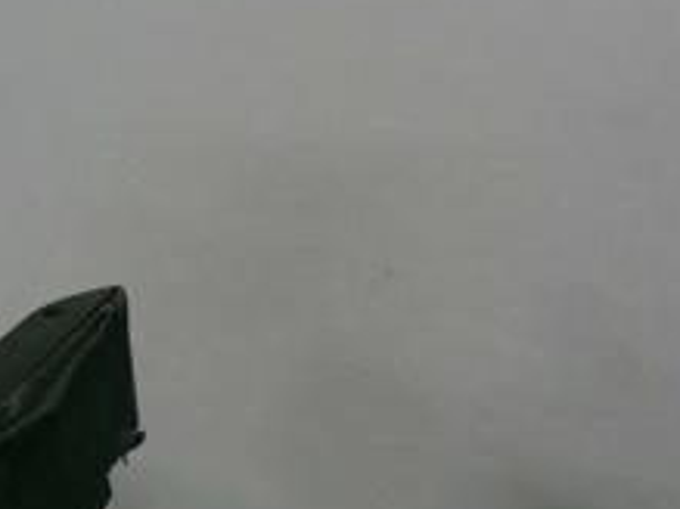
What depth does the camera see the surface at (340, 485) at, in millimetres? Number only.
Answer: 121
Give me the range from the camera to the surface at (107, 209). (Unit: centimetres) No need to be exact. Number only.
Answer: 16
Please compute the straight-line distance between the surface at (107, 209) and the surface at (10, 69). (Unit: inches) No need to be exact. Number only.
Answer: 2
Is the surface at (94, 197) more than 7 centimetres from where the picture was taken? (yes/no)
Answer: yes
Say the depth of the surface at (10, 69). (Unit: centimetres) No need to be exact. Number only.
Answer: 18
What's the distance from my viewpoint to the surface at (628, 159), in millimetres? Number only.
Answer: 167
